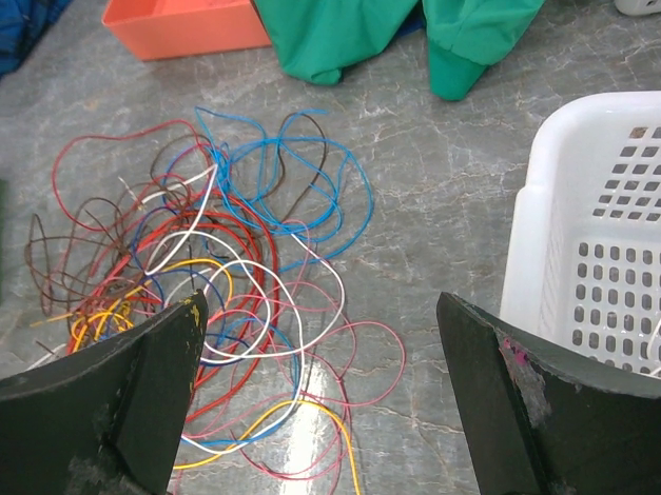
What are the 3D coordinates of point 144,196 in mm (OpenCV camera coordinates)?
(-197, -54, 435)

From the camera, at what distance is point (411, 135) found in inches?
14.53

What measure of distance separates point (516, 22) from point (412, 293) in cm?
22.1

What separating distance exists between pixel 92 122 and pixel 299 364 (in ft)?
1.342

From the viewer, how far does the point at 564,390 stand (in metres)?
0.072

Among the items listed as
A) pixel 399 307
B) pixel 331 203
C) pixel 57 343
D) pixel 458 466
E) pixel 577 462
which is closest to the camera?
pixel 577 462

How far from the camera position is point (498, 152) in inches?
13.42

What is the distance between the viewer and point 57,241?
1.475 ft

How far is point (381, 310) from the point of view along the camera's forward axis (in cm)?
32.2

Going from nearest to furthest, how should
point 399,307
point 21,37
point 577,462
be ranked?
1. point 577,462
2. point 399,307
3. point 21,37

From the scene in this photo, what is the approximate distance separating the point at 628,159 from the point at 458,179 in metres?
0.123

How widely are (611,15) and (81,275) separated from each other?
1.823ft

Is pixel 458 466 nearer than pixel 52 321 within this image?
Yes

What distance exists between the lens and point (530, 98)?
1.145 ft

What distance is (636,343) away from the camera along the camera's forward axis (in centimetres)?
26.2

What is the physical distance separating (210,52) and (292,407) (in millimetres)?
407

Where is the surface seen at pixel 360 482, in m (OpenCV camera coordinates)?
(0.020, 0.163, 0.284)

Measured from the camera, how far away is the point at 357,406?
30.2cm

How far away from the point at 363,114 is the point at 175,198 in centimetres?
20.7

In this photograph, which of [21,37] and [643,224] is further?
[21,37]

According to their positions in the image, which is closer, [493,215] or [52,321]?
[493,215]

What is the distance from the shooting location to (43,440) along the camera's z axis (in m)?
0.063

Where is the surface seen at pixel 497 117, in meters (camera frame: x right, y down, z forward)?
(0.142, -0.111, 0.352)
